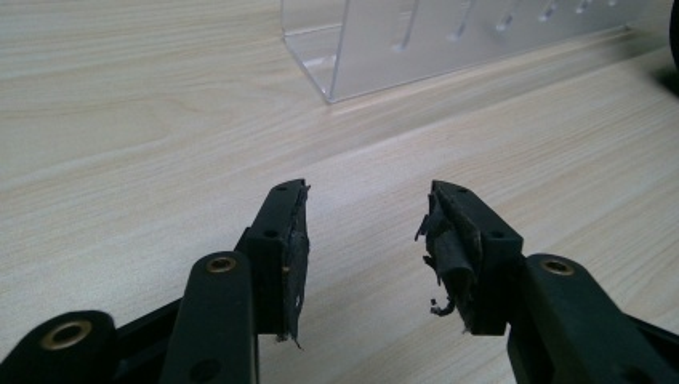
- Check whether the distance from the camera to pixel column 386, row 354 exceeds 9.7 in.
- no
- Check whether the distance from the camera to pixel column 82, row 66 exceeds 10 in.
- no
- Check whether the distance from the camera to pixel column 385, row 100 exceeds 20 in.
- no
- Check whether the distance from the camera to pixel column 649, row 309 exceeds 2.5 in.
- yes
